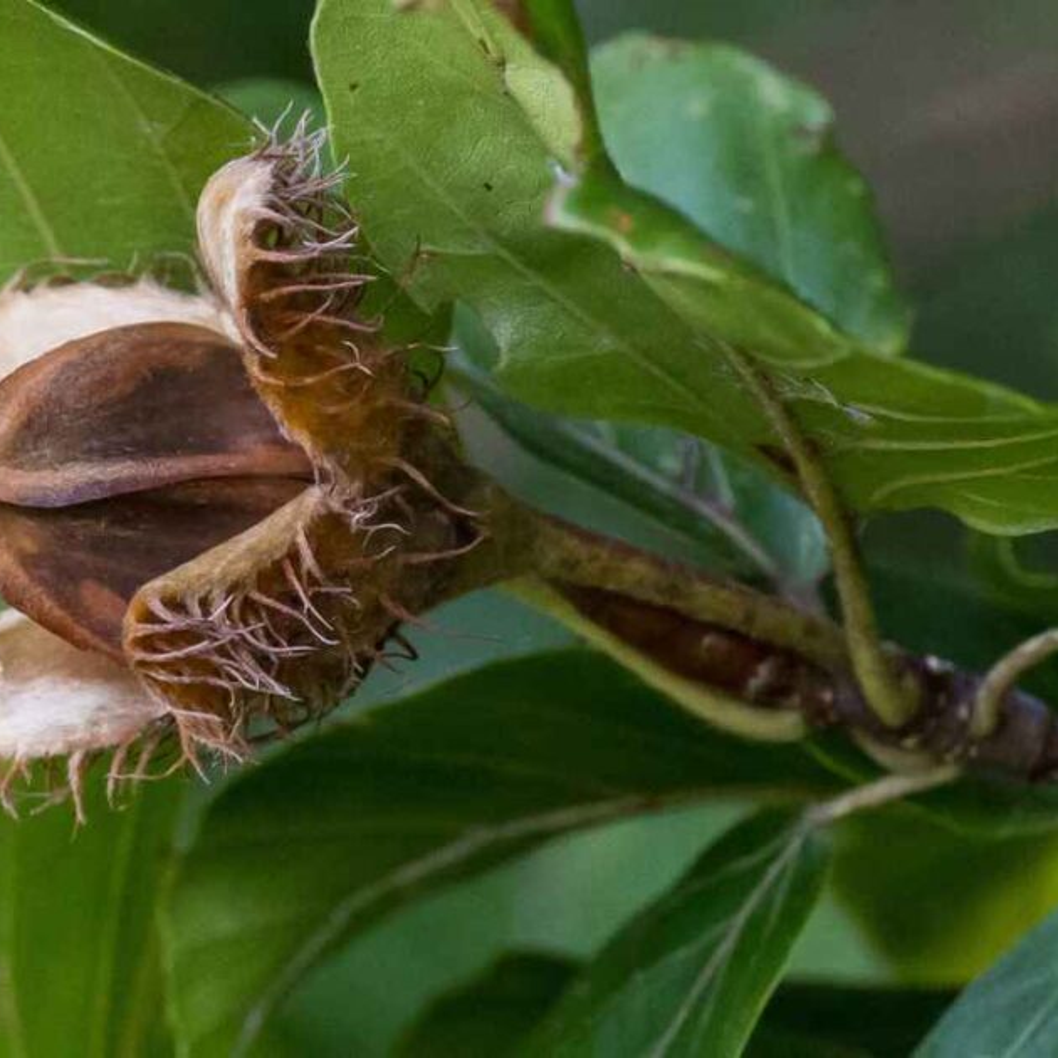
Question: I need the width of the green stem at 840,551. (in mm) Answer in JSON.
Answer: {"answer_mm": 1}

Question: Check the length of the green stem at 840,551. (in mm) Answer in JSON.
Answer: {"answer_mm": 15}

Question: Give the depth of the beech nut husk relative to the camera. (in mm) Answer in JSON.
Answer: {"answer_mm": 123}

